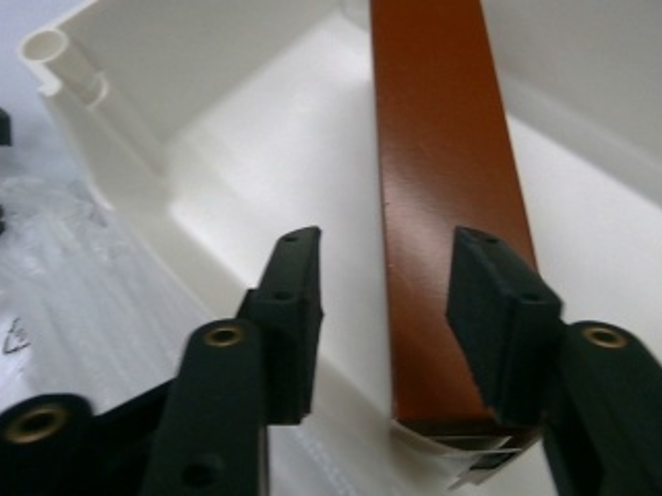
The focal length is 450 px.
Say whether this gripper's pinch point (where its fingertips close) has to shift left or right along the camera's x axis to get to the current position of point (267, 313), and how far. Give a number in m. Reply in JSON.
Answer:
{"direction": "left", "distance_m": 0.023}

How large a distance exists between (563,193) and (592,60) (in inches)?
2.40

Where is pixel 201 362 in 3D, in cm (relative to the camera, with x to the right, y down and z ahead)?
(-1.9, 1.7, 6.6)

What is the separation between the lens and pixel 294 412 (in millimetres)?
79

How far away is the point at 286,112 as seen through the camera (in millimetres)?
245

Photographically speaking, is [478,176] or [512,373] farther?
[478,176]

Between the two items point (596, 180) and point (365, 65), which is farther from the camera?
point (365, 65)

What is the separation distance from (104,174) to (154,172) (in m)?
0.033

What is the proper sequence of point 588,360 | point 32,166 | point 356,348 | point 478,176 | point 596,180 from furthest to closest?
point 32,166
point 596,180
point 356,348
point 478,176
point 588,360

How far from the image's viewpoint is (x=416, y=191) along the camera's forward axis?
154 millimetres

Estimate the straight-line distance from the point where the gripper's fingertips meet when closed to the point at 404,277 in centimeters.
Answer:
2.6

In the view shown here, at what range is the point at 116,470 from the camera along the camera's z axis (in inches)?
2.41

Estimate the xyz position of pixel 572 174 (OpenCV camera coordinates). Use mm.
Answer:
(116, -35, 212)

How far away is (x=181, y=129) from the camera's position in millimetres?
242

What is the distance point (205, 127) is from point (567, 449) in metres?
0.229

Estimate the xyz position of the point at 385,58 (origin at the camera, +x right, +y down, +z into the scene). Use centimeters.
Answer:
(2.3, -7.7, 18.2)

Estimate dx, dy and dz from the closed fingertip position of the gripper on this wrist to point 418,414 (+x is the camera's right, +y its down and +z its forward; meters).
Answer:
(0.010, 0.036, 0.002)

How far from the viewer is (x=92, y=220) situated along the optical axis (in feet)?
0.748

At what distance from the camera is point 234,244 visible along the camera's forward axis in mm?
215

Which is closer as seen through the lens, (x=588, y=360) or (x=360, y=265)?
(x=588, y=360)

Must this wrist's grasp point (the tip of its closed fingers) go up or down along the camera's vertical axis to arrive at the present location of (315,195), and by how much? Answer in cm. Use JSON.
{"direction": "up", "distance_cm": 3.2}

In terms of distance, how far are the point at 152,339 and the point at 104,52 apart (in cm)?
12.4

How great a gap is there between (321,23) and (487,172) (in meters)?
0.166

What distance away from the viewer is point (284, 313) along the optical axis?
7.6 cm

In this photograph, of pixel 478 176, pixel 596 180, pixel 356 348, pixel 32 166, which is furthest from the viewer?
pixel 32 166

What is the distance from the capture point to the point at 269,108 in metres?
0.248

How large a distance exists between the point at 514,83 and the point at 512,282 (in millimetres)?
195
